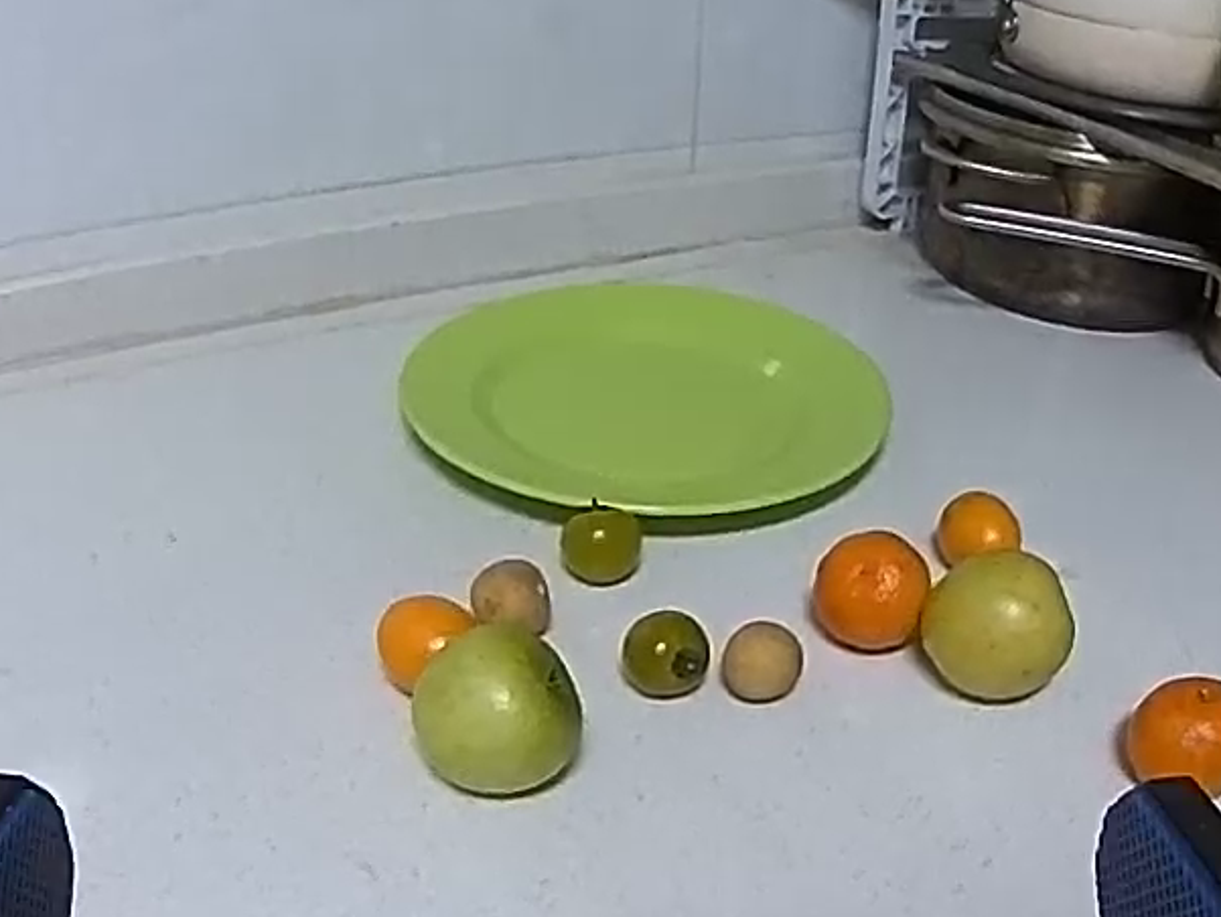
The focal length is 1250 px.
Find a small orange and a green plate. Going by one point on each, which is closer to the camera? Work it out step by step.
Small orange: pixel (1189, 733), depth ≈ 34.6 cm
Green plate: pixel (637, 394), depth ≈ 59.2 cm
Comparison: 34.6 < 59.2
Closer to the camera: small orange
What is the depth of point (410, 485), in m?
0.52
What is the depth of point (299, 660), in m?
0.42
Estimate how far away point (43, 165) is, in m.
0.59
